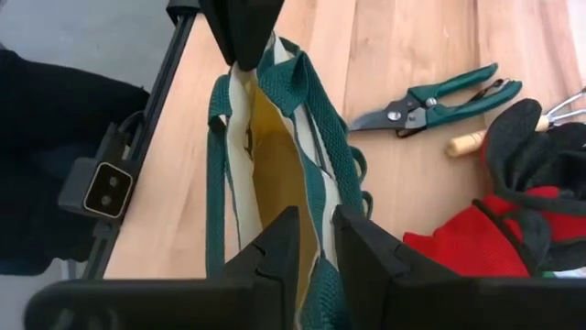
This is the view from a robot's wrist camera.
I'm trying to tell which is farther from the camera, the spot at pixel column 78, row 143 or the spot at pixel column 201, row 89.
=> spot at pixel column 78, row 143
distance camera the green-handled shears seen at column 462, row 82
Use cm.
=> 29.5
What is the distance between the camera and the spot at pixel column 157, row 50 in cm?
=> 139.0
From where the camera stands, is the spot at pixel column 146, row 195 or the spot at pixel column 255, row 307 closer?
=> spot at pixel column 255, row 307
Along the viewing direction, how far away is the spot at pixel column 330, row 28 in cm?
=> 34.7
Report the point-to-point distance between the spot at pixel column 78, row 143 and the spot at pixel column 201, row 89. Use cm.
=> 49.5
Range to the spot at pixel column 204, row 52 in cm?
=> 35.2
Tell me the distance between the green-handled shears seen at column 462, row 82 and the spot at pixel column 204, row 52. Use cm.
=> 28.5
